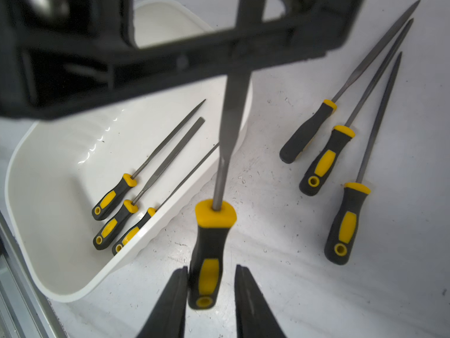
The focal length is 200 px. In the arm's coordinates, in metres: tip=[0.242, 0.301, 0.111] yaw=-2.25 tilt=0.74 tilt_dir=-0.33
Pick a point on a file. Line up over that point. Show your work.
File: pixel (211, 234)
Spot straight below the gripper: (214, 278)
Offset right in the picture ≈ 0.004 m
Offset up in the picture ≈ 0.021 m
Picture right, in the arm's axes = (cos(yaw), sin(yaw)) = (cos(-2.25), sin(-2.25)) = (-0.628, -0.778)
Picture up, in the arm's axes = (-sin(yaw), cos(yaw)) = (0.778, -0.628)
Move = offset right × picture right + offset up × picture up = 0.004 × (-0.628, -0.778) + 0.021 × (0.778, -0.628) = (0.014, -0.016) m
Goal = tip + move = (0.242, 0.301) + (0.014, -0.016) = (0.256, 0.285) m
Length of the move = √(0.014² + (-0.016)²) = 0.021 m
Lined up to begin with (within 0.02 m)? 0.021 ≥ 0.02, so no
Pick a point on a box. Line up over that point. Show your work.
Box: pixel (51, 188)
Spot straight below the gripper: (214, 278)
Offset right in the picture ≈ -0.225 m
Offset up in the picture ≈ 0.053 m
Picture right, in the arm's axes = (cos(yaw), sin(yaw)) = (cos(-2.25), sin(-2.25)) = (-0.628, -0.778)
Picture up, in the arm's axes = (-sin(yaw), cos(yaw)) = (0.778, -0.628)
Move = offset right × picture right + offset up × picture up = -0.225 × (-0.628, -0.778) + 0.053 × (0.778, -0.628) = (0.183, 0.142) m
Goal = tip + move = (0.242, 0.301) + (0.183, 0.142) = (0.425, 0.443) m
Length of the move = √(0.183² + 0.142²) = 0.232 m
Lined up to begin with (within 0.02 m)? 0.232 ≥ 0.02, so no
